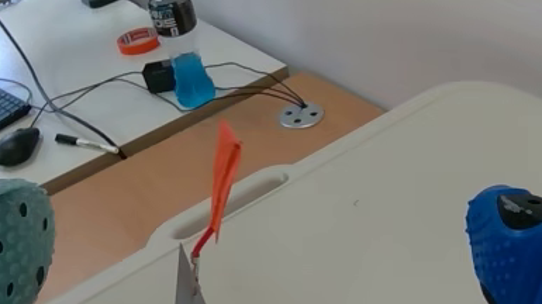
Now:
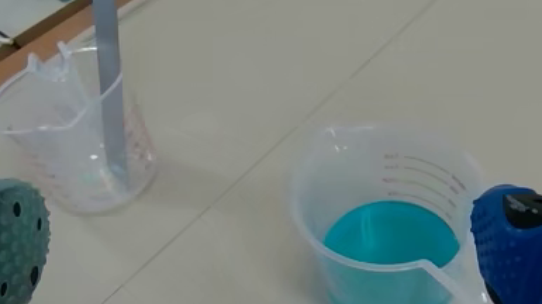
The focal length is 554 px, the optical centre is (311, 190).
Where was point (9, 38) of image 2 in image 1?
[115, 146]
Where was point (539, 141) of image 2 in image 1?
out of view
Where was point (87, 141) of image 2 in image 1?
out of view
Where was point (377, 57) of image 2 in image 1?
out of view
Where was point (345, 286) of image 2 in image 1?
out of view
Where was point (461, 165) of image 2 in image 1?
out of view
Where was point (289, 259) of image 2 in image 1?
out of view
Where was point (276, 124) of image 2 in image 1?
out of view
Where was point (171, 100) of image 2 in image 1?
out of view
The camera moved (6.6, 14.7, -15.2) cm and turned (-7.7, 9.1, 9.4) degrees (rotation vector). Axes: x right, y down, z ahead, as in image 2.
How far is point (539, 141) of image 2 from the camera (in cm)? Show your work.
Match in image 1: out of view, so can't triangulate
Depth: about 37.8 cm
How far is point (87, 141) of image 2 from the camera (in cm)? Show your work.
Match in image 1: out of view, so can't triangulate
Depth: about 33.2 cm
